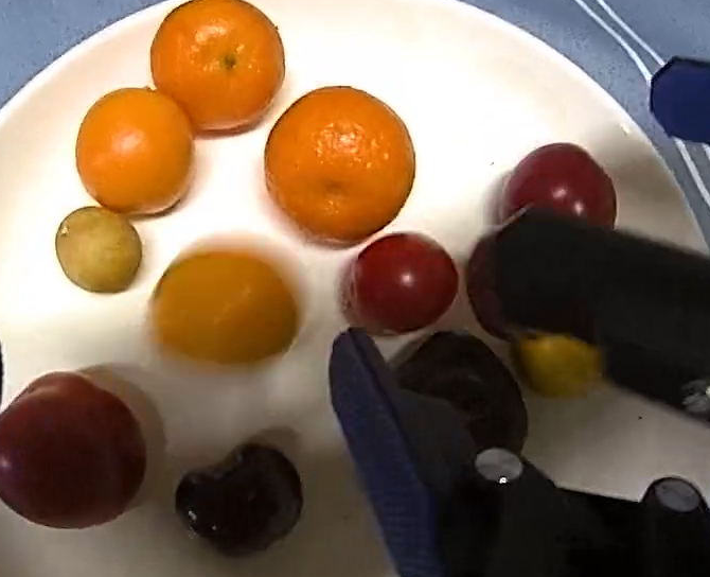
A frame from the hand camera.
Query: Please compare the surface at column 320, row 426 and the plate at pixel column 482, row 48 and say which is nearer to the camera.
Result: I'd say the surface at column 320, row 426.
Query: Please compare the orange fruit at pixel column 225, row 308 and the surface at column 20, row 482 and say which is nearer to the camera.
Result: I'd say the surface at column 20, row 482.
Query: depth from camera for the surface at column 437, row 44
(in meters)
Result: Depth: 0.225 m.
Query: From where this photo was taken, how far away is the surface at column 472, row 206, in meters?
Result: That's 0.221 m.
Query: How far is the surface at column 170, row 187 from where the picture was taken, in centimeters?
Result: Roughly 18.5 cm from the viewpoint.
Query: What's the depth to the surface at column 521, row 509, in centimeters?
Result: That's 8.0 cm.
